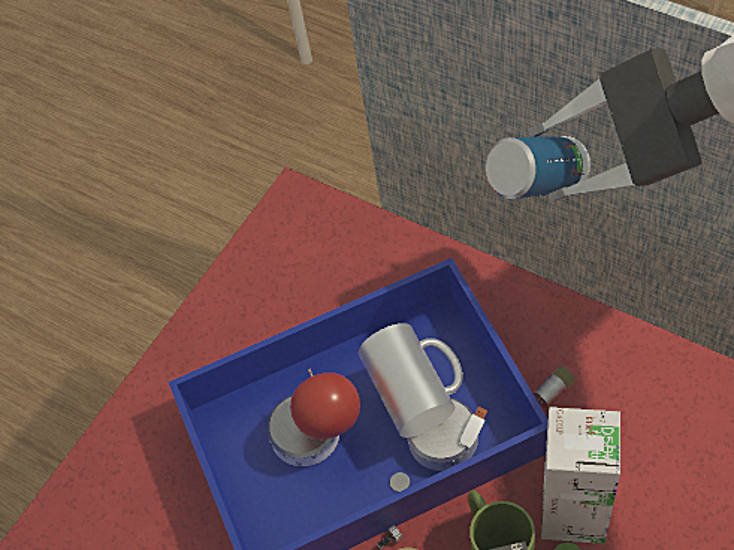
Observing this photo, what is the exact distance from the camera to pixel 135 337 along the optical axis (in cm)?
236.9

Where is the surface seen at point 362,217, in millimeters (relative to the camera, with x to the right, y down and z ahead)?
(-6, -79, 1548)

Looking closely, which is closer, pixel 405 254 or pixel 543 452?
pixel 543 452

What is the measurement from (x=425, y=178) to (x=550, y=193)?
63.1cm

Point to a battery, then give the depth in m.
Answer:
(553, 386), 1.354 m

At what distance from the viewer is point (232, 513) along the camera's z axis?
4.387 feet

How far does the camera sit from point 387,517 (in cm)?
127.7

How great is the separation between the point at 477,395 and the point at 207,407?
33.9 centimetres

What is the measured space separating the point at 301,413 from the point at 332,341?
16.7 centimetres

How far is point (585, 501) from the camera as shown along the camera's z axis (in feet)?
3.822

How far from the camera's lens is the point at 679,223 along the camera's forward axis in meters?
1.583

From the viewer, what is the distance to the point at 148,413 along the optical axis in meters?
1.424

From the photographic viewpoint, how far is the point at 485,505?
1.192m

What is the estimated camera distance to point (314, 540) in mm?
1235

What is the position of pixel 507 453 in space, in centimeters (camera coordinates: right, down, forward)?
(16.1, 20.5, 127.9)

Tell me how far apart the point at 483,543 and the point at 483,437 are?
13.5 centimetres
